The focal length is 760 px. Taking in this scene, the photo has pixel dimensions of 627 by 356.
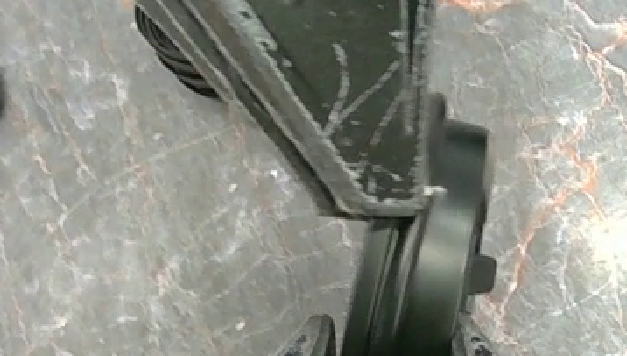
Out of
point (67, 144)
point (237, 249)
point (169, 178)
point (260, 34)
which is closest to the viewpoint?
point (260, 34)

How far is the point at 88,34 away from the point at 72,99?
41 mm

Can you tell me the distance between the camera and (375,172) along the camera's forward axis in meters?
0.12

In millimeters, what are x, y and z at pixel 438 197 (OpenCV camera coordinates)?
(21, 3, 126)

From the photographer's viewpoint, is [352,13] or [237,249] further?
[237,249]

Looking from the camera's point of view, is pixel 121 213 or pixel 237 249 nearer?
pixel 237 249

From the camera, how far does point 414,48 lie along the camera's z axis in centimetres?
11.7

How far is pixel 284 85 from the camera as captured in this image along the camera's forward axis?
0.355 ft

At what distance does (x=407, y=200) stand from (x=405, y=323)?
20mm

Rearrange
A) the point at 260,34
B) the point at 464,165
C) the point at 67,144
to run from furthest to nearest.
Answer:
the point at 67,144 > the point at 464,165 > the point at 260,34

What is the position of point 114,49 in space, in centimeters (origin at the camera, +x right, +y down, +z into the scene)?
(-11.4, -7.3, 46.3)

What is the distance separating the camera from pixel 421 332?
121 millimetres

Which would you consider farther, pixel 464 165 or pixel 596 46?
pixel 596 46

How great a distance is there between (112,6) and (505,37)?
0.772 feet

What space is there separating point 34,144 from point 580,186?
0.31m

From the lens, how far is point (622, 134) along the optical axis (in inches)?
13.42

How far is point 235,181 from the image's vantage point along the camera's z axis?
410 millimetres

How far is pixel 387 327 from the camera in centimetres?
12.1

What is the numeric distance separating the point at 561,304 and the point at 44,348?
0.28 m

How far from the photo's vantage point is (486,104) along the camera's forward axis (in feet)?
1.21

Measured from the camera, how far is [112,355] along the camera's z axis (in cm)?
40.9

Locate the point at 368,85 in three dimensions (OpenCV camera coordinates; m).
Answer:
(0.008, -0.014, 0.113)

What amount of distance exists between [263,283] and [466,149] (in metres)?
0.27
